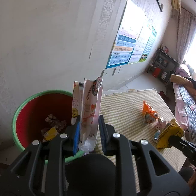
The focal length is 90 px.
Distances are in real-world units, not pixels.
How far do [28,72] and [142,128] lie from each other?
511 millimetres

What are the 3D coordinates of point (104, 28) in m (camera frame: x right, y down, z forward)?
(0.045, -0.376, 0.405)

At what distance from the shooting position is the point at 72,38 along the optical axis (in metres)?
0.33

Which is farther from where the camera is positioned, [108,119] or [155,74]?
[155,74]

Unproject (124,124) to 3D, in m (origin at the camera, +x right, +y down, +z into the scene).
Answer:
(0.098, 0.096, 0.320)

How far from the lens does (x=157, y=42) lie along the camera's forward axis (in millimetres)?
1382

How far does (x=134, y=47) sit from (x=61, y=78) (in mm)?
787

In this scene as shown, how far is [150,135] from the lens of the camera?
311 mm

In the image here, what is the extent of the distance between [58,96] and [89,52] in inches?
11.96

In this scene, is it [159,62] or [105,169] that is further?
[159,62]

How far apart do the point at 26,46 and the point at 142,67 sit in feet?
5.92

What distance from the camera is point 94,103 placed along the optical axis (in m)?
0.12

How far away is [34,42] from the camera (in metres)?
0.23

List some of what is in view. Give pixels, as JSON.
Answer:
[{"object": "bed", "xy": [189, 105]}]

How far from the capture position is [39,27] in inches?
7.76

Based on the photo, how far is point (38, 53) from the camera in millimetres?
269

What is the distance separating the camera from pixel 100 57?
56.2cm

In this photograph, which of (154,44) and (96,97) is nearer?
(96,97)
